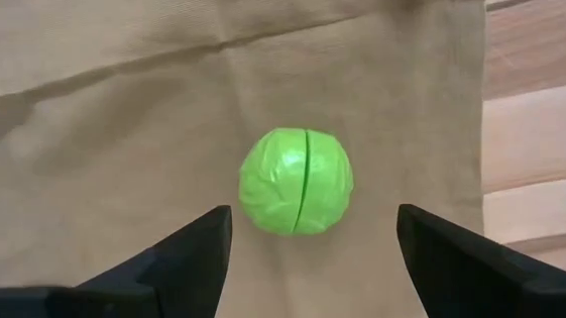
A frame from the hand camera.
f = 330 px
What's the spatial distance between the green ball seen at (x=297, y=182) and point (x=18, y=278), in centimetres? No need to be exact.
19 cm

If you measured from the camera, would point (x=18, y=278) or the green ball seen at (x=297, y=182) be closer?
The green ball seen at (x=297, y=182)

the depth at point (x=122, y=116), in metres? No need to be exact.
0.16 m

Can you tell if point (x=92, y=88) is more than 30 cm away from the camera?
No

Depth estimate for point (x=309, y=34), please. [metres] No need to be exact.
0.15 m

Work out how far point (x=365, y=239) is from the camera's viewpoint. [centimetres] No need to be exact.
19 cm

